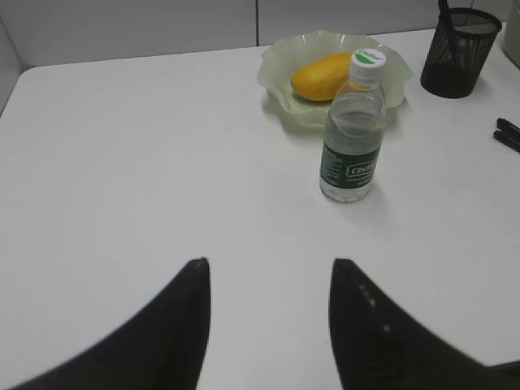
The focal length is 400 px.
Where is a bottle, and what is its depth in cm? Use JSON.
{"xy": [354, 127], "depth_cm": 37.2}
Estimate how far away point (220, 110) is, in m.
0.57
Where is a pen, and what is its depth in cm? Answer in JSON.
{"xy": [499, 136], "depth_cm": 51.9}
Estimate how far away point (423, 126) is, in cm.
53.8
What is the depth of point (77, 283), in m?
0.39
